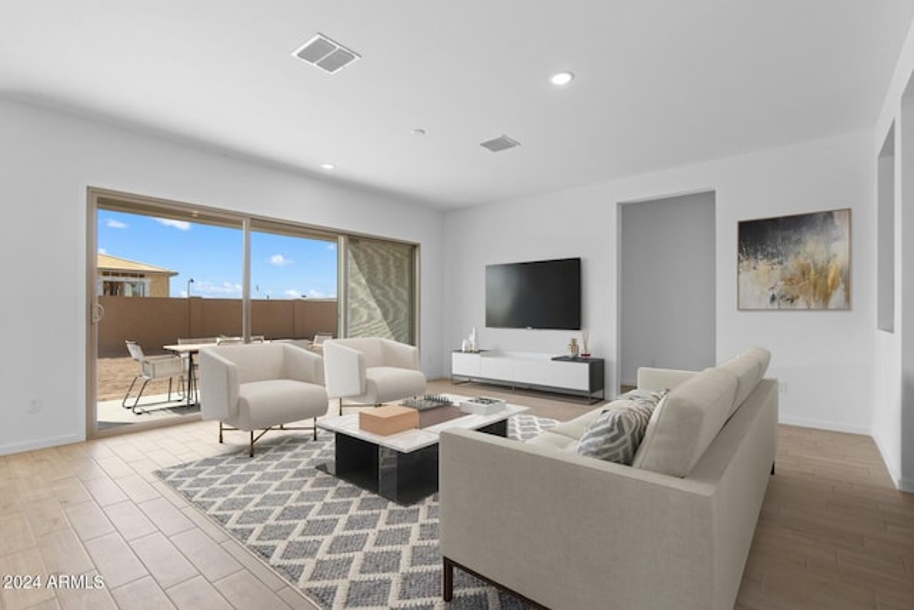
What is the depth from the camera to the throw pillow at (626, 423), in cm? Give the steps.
Edge pixels: (575, 451), (666, 391)
Real size parallel to the image plane ~ 35.3 cm
Size in the image = sqrt((666 - 575)**2 + (451 - 391)**2) = 109 px
Focal length ~ 450 px
Depth = focal length * real size / size in the image = 450 * 35.3 / 109 = 145.7 cm
